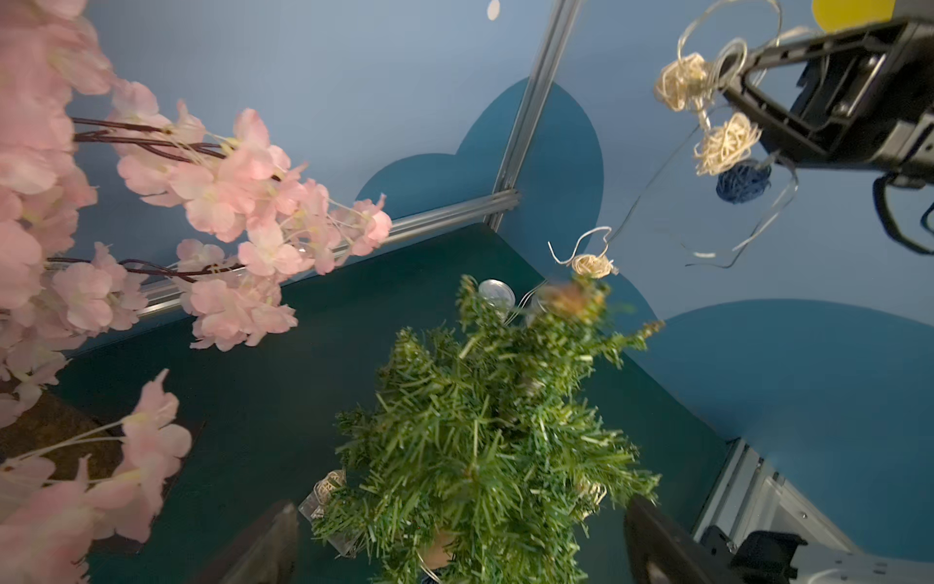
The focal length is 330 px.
which direction should the robot hand go, and how much, to face the blue ball at column 744, row 183 straight on
Report lengths in centimetres. Roughly is fine. Spell it out.
nineteen centimetres to the right, six centimetres up
Say whether the tree at column 488, row 461 is left of the gripper. True or false?
false
Moving forward 10 centimetres along where it's aimed, does the hand stay short of the tree at column 488, row 461? True or false?
false
Along the approach axis only, how far from the fingertips to the blue ball at column 744, row 183 in centimetres? Roughly is fine. Spell it out.
seventeen centimetres
